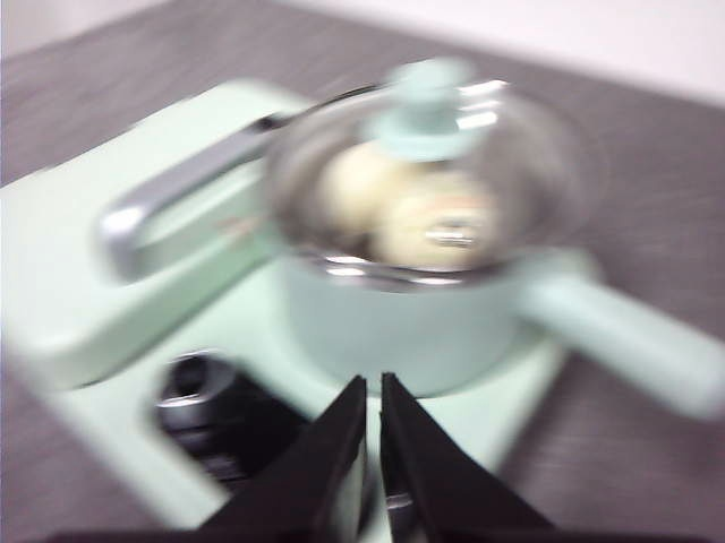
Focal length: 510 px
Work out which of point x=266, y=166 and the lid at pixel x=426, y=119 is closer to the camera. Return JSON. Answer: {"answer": "lid at pixel x=426, y=119"}
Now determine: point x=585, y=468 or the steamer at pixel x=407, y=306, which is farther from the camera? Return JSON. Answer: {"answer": "point x=585, y=468"}
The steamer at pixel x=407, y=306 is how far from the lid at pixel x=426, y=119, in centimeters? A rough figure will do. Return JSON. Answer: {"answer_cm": 8}
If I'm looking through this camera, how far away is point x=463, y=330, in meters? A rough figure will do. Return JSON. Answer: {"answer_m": 0.23}
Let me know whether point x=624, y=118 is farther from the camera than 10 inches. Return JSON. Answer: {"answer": true}
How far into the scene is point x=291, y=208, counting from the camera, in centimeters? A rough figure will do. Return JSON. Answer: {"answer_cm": 27}
